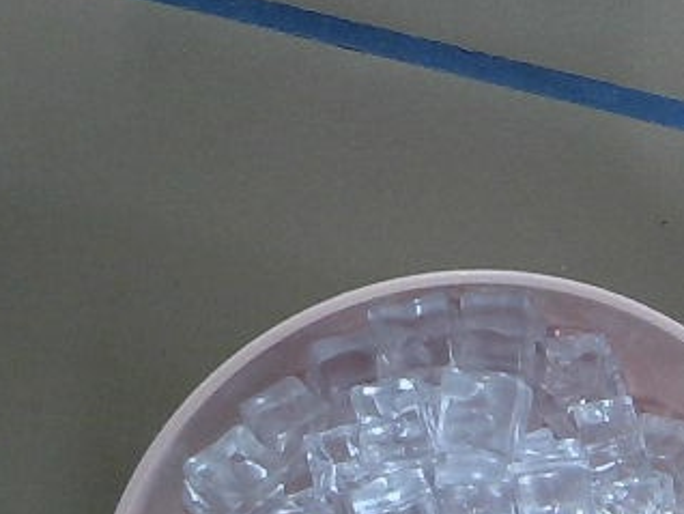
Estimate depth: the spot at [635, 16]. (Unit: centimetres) Depth: 34.6 cm.
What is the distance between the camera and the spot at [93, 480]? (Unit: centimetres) 36.4 cm from the camera.
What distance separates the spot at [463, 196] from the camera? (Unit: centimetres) 35.3 cm.
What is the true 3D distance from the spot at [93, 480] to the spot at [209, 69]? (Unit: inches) It comes to 6.0 in.
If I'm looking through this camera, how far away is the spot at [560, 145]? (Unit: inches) The depth is 13.8 in.
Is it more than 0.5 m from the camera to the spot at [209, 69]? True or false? False.
